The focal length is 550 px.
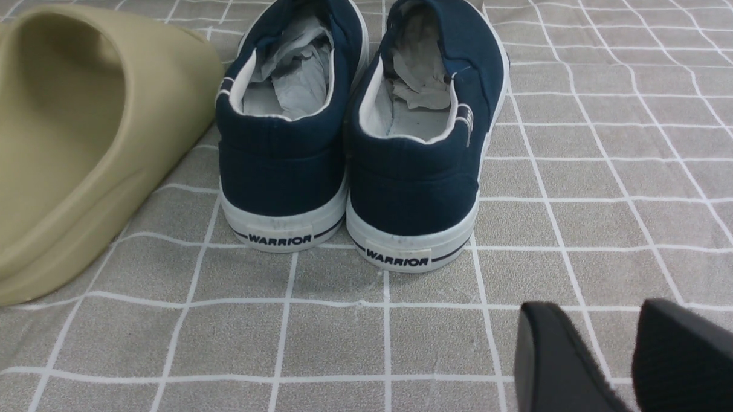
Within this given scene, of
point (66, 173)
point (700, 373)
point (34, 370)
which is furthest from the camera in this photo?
point (66, 173)

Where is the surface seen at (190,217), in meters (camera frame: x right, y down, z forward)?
(-0.105, 0.007, 0.330)

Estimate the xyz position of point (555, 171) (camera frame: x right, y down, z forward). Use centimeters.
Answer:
(12.6, -2.3, 36.5)

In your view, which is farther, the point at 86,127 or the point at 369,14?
the point at 369,14

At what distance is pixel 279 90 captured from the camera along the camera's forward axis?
0.339 metres

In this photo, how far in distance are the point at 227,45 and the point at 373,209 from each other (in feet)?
0.926

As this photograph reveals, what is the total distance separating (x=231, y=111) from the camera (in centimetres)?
26.7

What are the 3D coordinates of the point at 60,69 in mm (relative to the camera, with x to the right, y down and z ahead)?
(-204, -91, 374)

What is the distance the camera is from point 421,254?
28.7 centimetres

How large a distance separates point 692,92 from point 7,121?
48.6cm

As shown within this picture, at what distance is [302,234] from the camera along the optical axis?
30.3cm

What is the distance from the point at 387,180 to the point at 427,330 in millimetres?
78

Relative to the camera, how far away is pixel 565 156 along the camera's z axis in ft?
1.238

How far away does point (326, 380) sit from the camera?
0.250 meters

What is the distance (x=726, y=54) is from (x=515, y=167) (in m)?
0.267

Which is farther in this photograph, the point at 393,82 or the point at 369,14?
the point at 369,14

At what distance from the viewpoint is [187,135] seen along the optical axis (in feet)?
1.189

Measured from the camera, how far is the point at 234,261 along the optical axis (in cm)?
30.5

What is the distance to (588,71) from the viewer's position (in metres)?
0.462

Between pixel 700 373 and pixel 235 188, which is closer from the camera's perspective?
pixel 700 373

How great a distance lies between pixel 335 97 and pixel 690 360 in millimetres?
214

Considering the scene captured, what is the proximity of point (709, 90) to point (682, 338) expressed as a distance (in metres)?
0.428

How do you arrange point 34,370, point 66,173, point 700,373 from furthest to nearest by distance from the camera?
point 66,173 → point 34,370 → point 700,373
